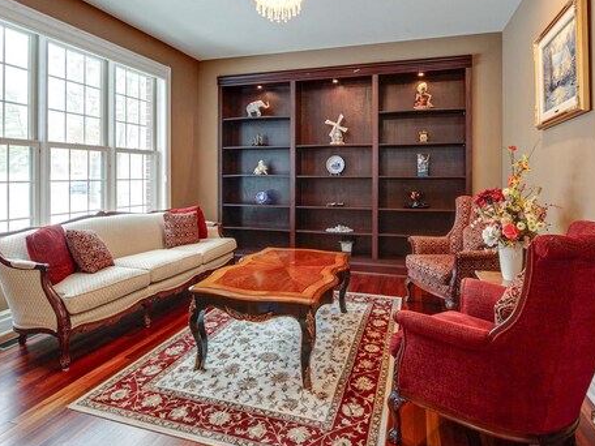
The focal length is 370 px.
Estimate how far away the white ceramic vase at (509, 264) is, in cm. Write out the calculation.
Endpoints: (508, 245), (508, 284)
Physical size ≈ 24.2 cm
Size in pixels = 284 - 245 = 39 px
Depth = focal length · physical size / size in pixels = 370 · 24.2 / 39 = 229.6 cm
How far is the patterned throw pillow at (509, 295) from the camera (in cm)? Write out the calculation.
Endpoints: (525, 272), (494, 321)
Physical size ≈ 23.9 cm
Size in pixels = √((525 - 494)² + (321 - 272)²) = 58 px
Depth = focal length · physical size / size in pixels = 370 · 23.9 / 58 = 152.5 cm
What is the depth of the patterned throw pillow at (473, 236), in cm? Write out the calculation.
Endpoints: (470, 225), (470, 250)
Physical size ≈ 22.4 cm
Size in pixels = 250 - 225 = 25 px
Depth = focal length · physical size / size in pixels = 370 · 22.4 / 25 = 331.5 cm
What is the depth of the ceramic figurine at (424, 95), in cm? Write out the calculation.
Endpoints: (423, 81), (423, 109)
Physical size ≈ 35.1 cm
Size in pixels = 109 - 81 = 28 px
Depth = focal length · physical size / size in pixels = 370 · 35.1 / 28 = 463.8 cm
